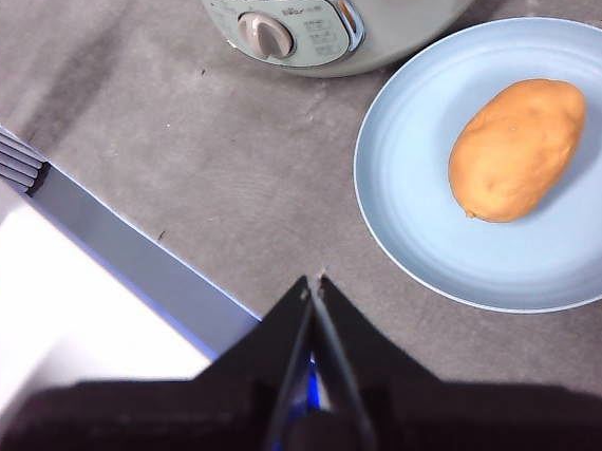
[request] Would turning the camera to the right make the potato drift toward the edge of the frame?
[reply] no
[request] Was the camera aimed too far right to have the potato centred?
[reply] no
